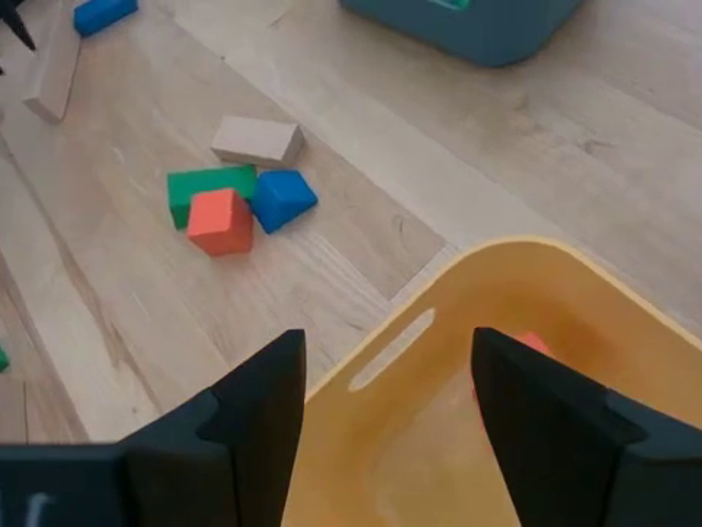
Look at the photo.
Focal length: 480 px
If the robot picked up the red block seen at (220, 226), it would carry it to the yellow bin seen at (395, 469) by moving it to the right in the frame.
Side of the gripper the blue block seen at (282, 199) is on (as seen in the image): left
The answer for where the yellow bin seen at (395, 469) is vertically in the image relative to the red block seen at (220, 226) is down.
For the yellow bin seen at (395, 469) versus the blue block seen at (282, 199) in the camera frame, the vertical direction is down.
